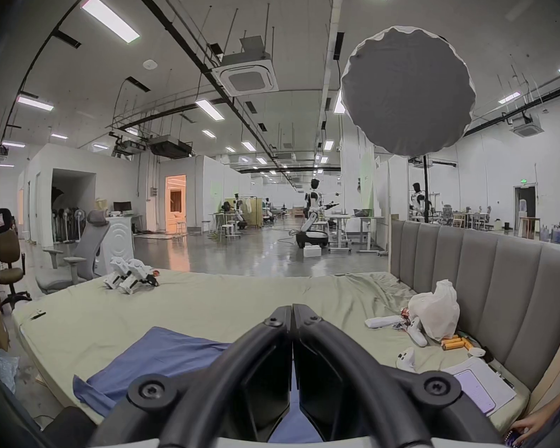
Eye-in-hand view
depth of the point at (414, 207)
Give it in centimeters. Round it. Answer: 424 cm.
From where this photo was taken, how far away is the point at (189, 195) (centimeters)? Round it. Answer: 688 cm.
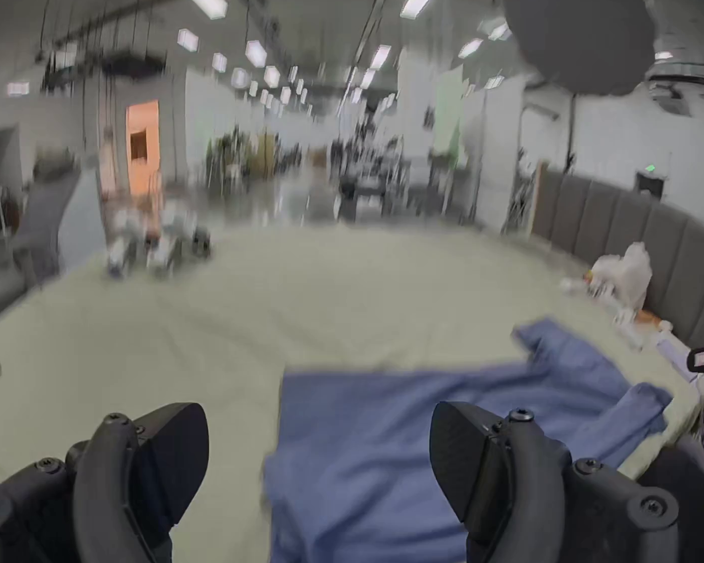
depth of the point at (502, 373)
Give it in centimeters. Round it. Answer: 43 cm.
From where this photo was taken, how far away is the point at (336, 279) (centimeters)? Round it. Answer: 72 cm.
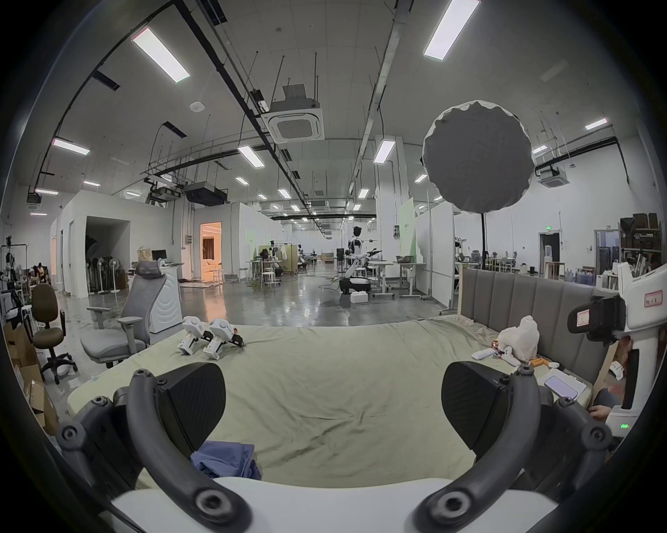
depth of the point at (216, 238)
Give it in centimeters. Round it. Answer: 644 cm.
From where this photo was taken, how far away is the point at (500, 314) (centimeters)? Round it. Answer: 84 cm.
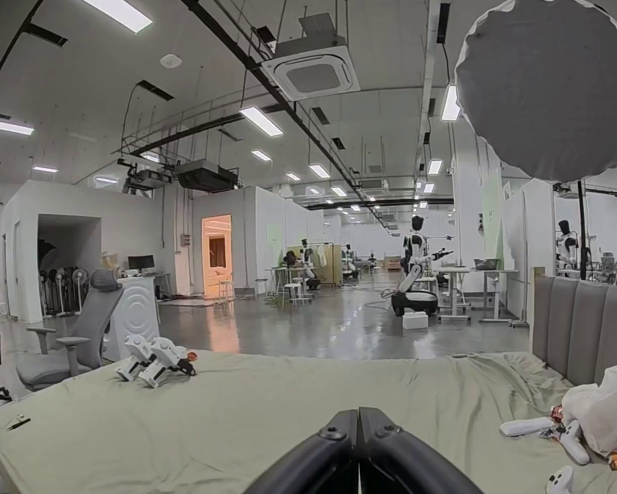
depth of the point at (120, 290)
Give it in centimeters. Round it. Answer: 163 cm.
From where this photo was taken, how far away is the point at (362, 45) (centimeters)? Round it. Answer: 475 cm.
